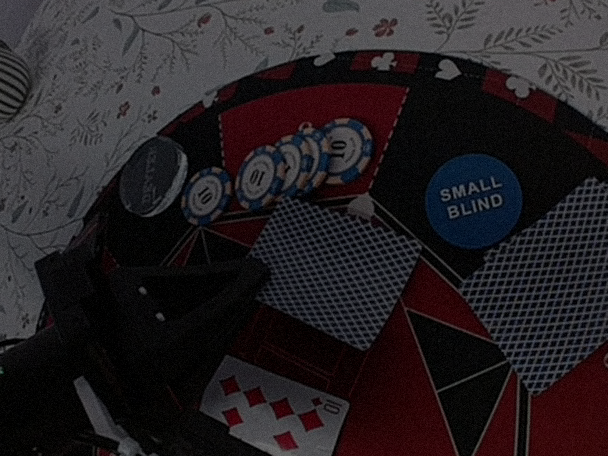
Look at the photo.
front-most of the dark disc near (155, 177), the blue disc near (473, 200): the blue disc
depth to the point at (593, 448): 0.162 m
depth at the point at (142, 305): 0.202 m
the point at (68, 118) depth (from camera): 0.433 m
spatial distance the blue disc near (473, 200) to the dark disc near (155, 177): 0.214 m
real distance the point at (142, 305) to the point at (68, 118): 0.320 m
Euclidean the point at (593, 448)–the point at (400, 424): 0.091 m
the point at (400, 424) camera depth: 0.205 m
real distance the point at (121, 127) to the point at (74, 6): 0.300 m
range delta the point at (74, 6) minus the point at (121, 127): 0.154 m
